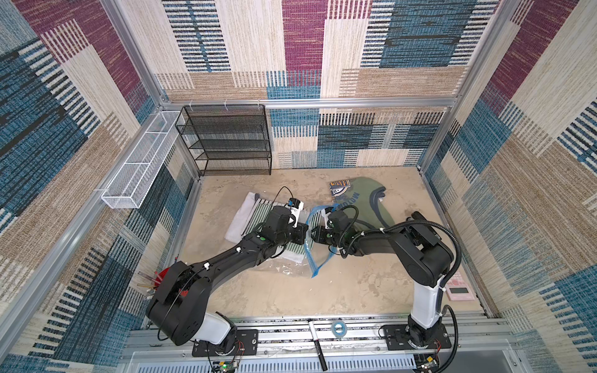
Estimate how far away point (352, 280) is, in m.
0.876
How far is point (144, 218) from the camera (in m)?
0.849
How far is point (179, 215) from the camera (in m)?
1.107
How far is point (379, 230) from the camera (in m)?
0.634
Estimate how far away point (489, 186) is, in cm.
83.1
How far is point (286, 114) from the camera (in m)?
1.026
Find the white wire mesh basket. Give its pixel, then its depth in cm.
(131, 184), 72.5 cm
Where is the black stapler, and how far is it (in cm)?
(416, 217), 98.4 cm
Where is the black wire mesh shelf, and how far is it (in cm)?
(219, 138), 111.6 cm
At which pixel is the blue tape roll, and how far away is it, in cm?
(335, 323), 77.6 cm
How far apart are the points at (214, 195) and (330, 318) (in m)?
0.742
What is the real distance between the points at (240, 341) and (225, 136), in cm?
83.8
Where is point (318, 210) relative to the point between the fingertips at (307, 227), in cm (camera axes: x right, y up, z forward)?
4.0, 6.3, 2.9
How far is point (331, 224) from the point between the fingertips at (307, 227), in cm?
10.3
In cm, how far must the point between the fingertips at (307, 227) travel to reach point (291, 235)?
13.2
